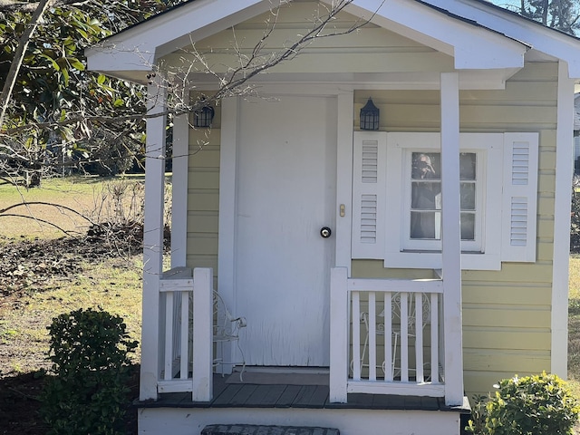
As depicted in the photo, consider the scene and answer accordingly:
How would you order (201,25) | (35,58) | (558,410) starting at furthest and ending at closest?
(35,58) > (201,25) > (558,410)

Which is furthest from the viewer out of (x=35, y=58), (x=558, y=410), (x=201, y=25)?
(x=35, y=58)

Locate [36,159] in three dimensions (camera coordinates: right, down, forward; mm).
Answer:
(-1421, -323, 4141)

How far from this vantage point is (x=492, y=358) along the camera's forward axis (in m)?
5.51

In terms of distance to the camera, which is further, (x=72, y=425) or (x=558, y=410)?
(x=72, y=425)

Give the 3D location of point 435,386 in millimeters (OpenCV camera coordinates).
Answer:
(917, 1065, 4652)

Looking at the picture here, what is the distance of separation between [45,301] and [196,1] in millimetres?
6476

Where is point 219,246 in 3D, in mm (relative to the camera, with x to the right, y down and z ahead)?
(-539, 219, 5660)

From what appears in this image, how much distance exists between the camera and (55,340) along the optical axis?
4758 mm

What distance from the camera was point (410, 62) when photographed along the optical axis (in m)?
4.53

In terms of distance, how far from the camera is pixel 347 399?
4.75 metres

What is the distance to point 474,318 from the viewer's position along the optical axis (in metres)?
5.52

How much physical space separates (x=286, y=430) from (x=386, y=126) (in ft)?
7.74

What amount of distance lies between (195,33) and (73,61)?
1.19 metres

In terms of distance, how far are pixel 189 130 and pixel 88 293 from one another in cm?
518

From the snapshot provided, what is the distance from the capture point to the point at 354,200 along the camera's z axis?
5.60 m

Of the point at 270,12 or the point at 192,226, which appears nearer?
the point at 270,12

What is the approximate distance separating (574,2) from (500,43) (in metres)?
20.6

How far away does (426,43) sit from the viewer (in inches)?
176

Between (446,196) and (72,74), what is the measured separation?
3.28m

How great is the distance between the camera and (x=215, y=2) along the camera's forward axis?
4.50 metres

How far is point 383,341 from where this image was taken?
5637mm
